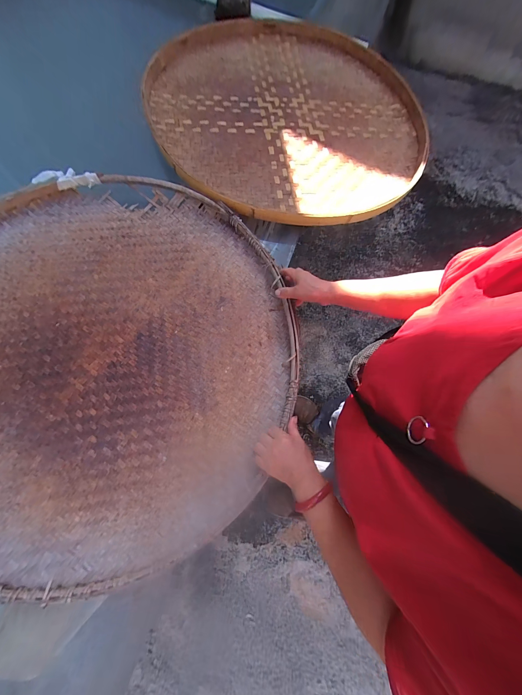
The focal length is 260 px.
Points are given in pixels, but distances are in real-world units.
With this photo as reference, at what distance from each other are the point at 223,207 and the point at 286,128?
41.7 centimetres

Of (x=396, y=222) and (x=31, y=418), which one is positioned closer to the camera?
(x=31, y=418)

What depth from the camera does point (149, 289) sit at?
60.4cm

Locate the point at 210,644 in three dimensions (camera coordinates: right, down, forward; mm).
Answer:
(-195, 1141, 1005)

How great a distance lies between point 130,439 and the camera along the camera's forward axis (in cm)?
51.1

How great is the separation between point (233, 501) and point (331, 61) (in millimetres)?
1454

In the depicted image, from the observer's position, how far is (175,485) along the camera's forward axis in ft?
1.630

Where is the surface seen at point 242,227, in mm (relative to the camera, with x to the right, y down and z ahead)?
(-44, -286, 631)

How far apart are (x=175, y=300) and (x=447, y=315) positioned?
0.516 meters

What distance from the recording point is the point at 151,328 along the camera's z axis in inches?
22.81

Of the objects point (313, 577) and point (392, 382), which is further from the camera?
point (313, 577)

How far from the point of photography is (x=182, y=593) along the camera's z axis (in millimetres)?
1047

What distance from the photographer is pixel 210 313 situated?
604 mm

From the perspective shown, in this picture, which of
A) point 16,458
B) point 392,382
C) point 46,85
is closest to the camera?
point 392,382

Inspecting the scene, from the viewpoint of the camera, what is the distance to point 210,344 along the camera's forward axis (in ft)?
1.914

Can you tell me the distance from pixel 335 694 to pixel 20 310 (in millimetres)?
1633

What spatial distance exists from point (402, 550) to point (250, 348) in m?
0.441

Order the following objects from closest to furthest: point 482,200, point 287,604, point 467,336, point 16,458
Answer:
point 467,336, point 16,458, point 287,604, point 482,200

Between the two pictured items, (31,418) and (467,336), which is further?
(31,418)

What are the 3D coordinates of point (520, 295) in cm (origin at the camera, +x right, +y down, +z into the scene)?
(20.1, -4.0, 20.4)

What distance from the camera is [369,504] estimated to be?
10.06 inches

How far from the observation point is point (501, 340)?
0.191m

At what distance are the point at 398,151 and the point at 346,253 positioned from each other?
2.712 feet
